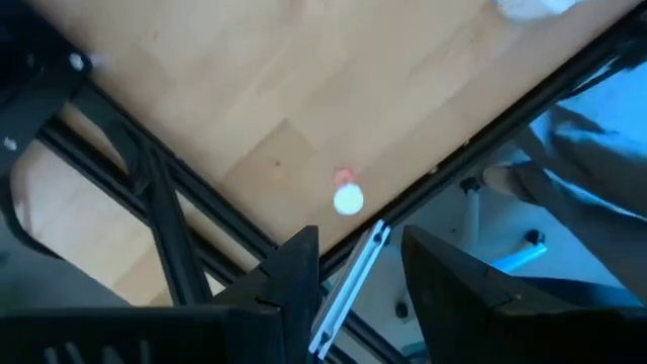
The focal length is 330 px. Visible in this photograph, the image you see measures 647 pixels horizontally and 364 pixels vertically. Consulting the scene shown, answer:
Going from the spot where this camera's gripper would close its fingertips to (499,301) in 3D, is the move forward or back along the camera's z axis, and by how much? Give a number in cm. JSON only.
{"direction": "back", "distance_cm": 5.0}

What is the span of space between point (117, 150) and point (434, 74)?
303mm

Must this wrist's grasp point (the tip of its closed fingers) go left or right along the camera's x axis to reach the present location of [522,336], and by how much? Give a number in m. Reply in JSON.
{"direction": "right", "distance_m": 0.019}

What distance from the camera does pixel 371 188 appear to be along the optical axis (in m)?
0.36

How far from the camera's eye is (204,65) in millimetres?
301

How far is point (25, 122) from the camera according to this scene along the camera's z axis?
0.969 feet

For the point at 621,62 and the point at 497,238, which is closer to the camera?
the point at 621,62

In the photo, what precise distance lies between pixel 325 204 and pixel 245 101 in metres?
0.14

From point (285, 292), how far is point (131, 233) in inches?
14.74

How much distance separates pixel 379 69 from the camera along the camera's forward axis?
12.09 inches

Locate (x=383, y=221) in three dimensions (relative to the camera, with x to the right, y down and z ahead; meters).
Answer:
(0.064, 0.041, 0.366)

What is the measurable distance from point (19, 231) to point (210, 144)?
25.2 cm

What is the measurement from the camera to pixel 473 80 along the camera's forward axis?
1.029 ft

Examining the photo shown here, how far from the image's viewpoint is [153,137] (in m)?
0.32

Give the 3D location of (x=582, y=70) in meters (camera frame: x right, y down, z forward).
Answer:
(0.244, -0.109, 0.308)

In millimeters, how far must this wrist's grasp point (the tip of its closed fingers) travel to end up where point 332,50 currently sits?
237

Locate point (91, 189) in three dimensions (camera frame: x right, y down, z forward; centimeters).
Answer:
(-25.1, 0.5, 34.6)

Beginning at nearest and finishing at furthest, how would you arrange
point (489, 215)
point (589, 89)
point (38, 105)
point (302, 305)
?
point (302, 305) → point (38, 105) → point (589, 89) → point (489, 215)

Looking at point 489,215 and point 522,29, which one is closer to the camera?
point 522,29

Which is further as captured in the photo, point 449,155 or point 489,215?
point 489,215

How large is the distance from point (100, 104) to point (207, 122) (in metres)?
0.09

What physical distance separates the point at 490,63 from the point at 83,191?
0.44 m

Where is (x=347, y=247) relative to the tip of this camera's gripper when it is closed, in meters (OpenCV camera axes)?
(0.014, 0.051, 0.263)

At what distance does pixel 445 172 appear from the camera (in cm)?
35.0

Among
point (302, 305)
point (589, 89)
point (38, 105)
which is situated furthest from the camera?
point (589, 89)

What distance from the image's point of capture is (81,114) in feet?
1.02

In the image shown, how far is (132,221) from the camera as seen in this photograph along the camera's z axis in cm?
36.3
